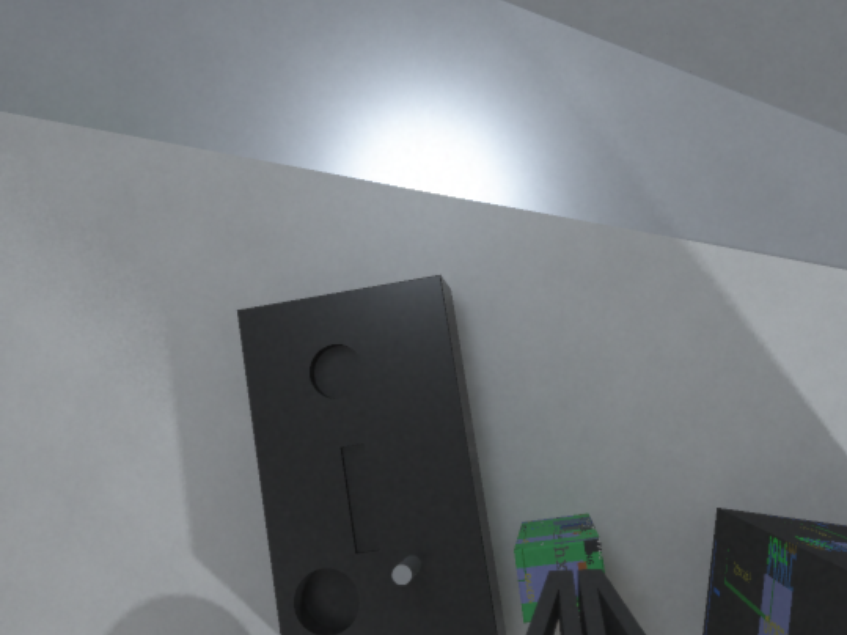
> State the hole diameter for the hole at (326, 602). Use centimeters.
~3.0 centimeters
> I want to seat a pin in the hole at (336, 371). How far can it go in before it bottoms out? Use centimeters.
~0.8 centimeters
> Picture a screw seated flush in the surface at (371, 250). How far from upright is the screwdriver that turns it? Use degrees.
~0°
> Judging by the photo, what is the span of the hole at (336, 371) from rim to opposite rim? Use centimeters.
~2.5 centimeters
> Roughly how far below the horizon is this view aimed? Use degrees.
~78°
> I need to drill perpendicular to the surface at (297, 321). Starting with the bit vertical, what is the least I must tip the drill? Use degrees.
~0°
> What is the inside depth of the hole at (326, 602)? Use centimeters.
~1.5 centimeters
